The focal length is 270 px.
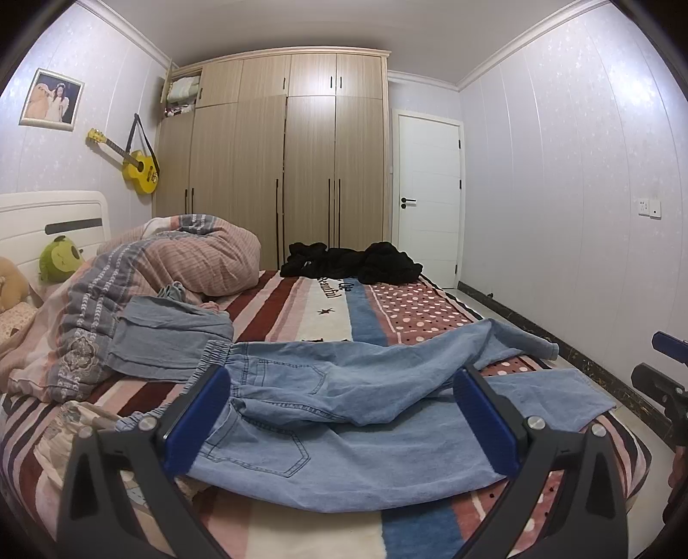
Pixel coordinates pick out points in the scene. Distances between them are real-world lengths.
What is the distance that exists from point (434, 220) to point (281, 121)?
193.1 cm

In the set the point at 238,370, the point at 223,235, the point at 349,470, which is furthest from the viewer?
the point at 223,235

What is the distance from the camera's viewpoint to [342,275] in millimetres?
1219

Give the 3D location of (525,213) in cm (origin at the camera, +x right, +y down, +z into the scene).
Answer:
(150.2, -62.2, 171.6)

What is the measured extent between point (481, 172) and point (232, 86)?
258.5 centimetres

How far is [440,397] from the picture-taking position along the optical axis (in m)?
0.388

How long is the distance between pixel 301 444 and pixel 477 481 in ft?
0.756

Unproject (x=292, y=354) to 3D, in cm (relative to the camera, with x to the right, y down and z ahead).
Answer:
(-10.2, 13.2, 52.3)

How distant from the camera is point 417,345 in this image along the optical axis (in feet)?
1.775

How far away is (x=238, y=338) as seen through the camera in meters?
0.632

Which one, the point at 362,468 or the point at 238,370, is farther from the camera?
the point at 238,370

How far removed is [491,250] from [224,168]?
8.439 feet

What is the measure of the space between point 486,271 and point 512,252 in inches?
18.35

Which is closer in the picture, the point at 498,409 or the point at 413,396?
the point at 498,409

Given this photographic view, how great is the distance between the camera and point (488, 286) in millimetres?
2357

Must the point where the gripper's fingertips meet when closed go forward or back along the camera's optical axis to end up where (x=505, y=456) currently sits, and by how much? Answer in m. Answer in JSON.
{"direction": "back", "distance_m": 0.068}

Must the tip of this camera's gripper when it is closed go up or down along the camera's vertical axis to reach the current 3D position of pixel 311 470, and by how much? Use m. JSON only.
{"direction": "down", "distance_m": 0.183}

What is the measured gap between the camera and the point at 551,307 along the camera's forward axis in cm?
147.9

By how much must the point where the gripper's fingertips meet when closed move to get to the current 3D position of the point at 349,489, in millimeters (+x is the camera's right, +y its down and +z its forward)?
(8, 188, 102)

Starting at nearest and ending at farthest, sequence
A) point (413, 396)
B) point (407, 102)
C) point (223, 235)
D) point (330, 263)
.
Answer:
point (413, 396), point (223, 235), point (330, 263), point (407, 102)

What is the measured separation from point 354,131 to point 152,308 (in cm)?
205.0

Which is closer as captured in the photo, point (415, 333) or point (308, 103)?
point (415, 333)

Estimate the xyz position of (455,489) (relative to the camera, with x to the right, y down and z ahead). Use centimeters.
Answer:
(12.6, 22.1, 21.0)

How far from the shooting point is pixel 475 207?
249.6 cm

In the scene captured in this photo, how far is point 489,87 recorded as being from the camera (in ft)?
5.730

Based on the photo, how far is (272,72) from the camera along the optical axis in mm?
1680

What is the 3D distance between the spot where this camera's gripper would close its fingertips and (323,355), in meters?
0.412
